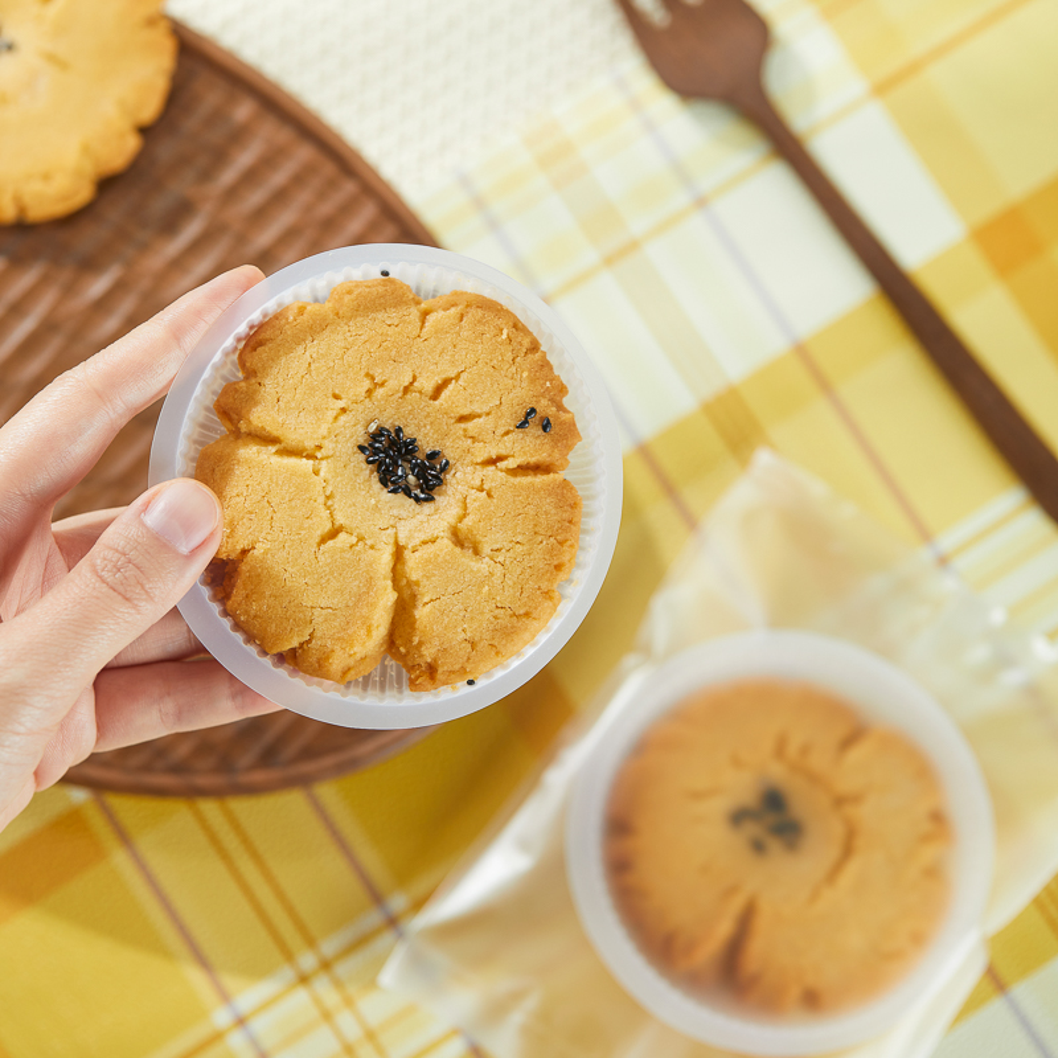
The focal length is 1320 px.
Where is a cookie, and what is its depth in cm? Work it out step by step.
Location: (394, 486)
Endpoints: (386, 279), (414, 688)
Apparent span = sqrt((414 - 386)^2 + (688 - 279)^2) = 410 px
Actual span: about 7.2 cm
Distance from the camera = focal length * actual span / apparent span = 1320 * 7.2 / 410 = 23.2 cm
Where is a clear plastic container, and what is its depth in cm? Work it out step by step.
Location: (582, 474)
Endpoints: (368, 247), (419, 724)
Apparent span = sqrt((419 - 368)^2 + (724 - 247)^2) = 480 px
Actual span: about 8.9 cm
Distance from the camera = focal length * actual span / apparent span = 1320 * 8.9 / 480 = 24.5 cm
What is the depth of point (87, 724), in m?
0.27
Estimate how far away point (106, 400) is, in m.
0.26
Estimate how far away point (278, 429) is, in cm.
23.3
